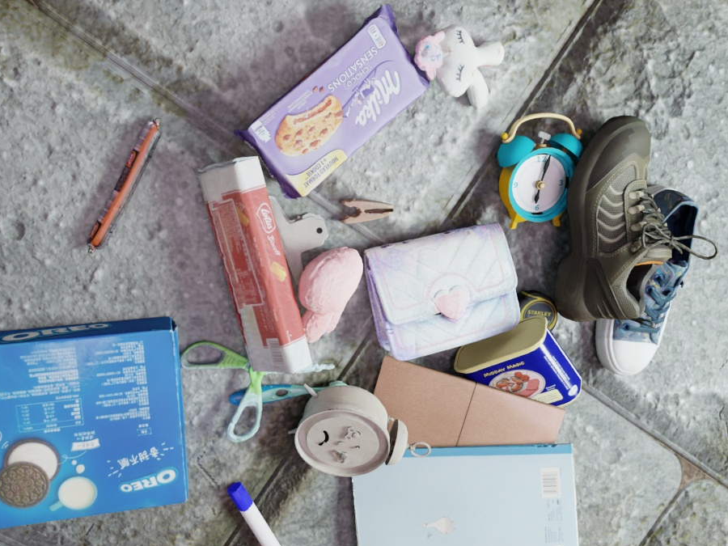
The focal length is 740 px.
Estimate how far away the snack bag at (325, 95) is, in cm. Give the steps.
Opposite edges: (267, 169), (405, 49)
Actual size ≈ 18.9 cm
Apparent size = √((405 - 267)² + (169 - 49)²) = 183 px
Distance from the camera = focal length × actual size / apparent size = 740 × 18.9 / 183 = 76.4 cm
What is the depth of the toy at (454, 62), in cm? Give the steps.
Opposite edges: (414, 60), (488, 89)
Actual size ≈ 8.4 cm
Apparent size = √((488 - 414)² + (89 - 60)²) = 79 px
Distance from the camera = focal length × actual size / apparent size = 740 × 8.4 / 79 = 78.7 cm
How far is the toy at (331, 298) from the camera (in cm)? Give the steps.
Opposite edges: (357, 250), (307, 341)
Actual size ≈ 11.0 cm
Apparent size = √((357 - 307)² + (341 - 250)²) = 104 px
Distance from the camera = focal length × actual size / apparent size = 740 × 11.0 / 104 = 78.3 cm
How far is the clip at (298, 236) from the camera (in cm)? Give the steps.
Opposite edges: (270, 197), (296, 287)
Actual size ≈ 10.3 cm
Apparent size = √((296 - 270)² + (287 - 197)²) = 94 px
Distance from the camera = focal length × actual size / apparent size = 740 × 10.3 / 94 = 81.1 cm
